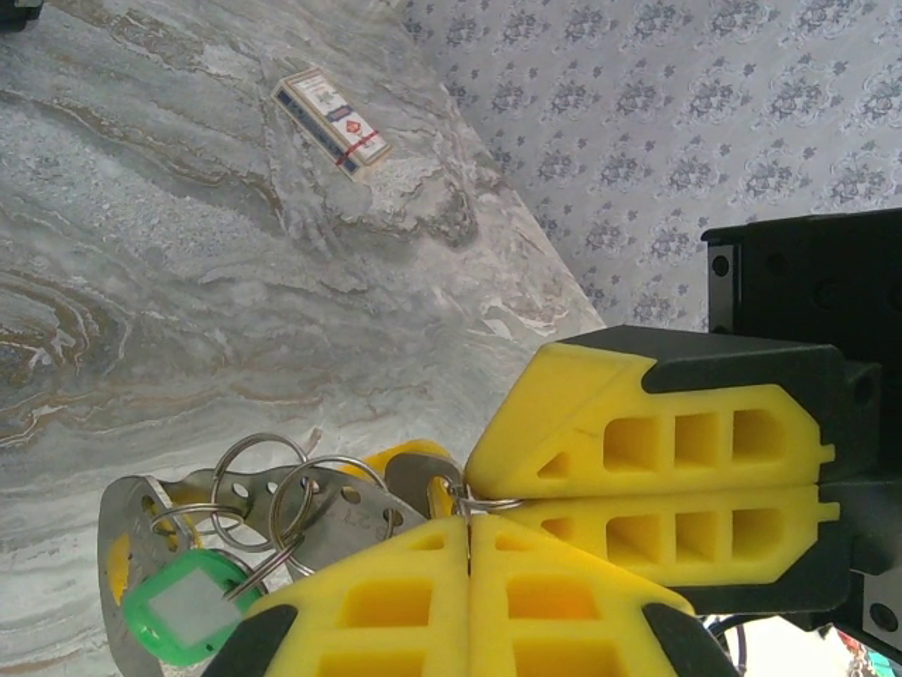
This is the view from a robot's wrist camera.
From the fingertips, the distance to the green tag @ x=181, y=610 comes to 2.9 inches.
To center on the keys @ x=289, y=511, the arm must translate left.
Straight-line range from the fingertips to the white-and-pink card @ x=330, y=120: 15.8 inches.
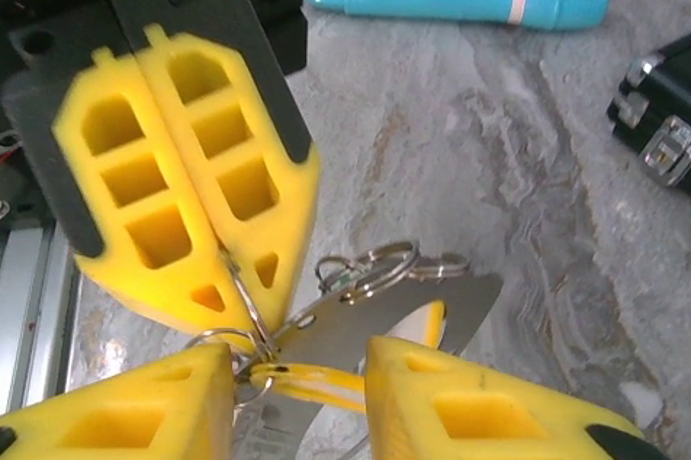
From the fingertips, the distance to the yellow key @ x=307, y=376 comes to 0.6 inches.
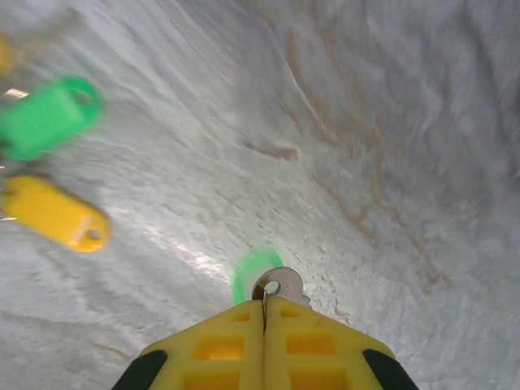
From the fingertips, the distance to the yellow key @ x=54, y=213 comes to 4.4 inches.
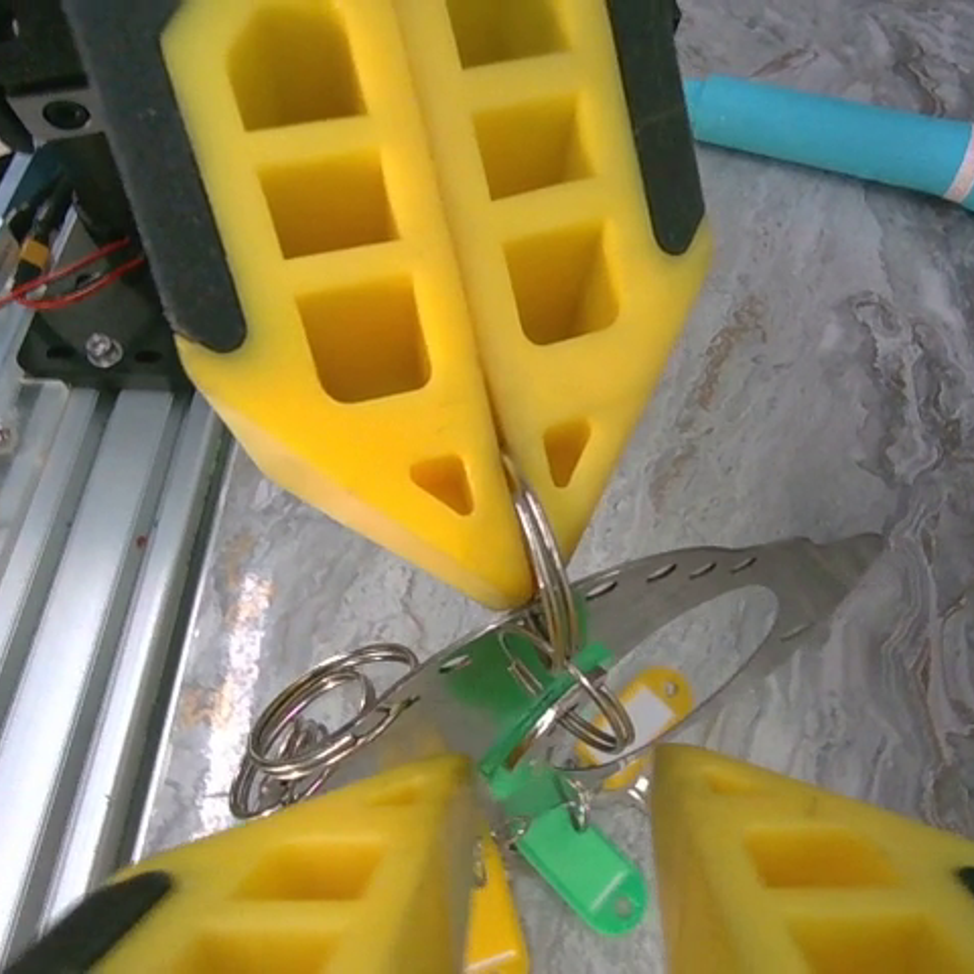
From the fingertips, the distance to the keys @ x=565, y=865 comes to 6.3 inches.
